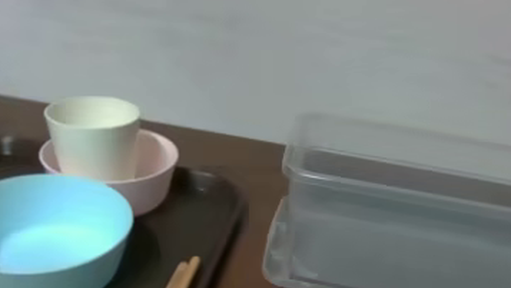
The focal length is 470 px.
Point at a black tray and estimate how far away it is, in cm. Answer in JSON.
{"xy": [188, 229], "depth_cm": 41.6}
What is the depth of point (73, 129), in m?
0.36
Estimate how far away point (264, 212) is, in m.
0.46
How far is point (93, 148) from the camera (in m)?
0.37
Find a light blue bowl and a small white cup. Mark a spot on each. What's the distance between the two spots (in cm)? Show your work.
Light blue bowl: at (35, 231), depth ≈ 35.9 cm
Small white cup: at (83, 136), depth ≈ 36.5 cm
Offset across the image ≈ 8.2 cm
Depth offset = 36.5 − 35.9 = 0.6 cm
Total distance = √(offset across the image² + depth offset²) = √(8.2² + 0.6²) = 8.2 cm
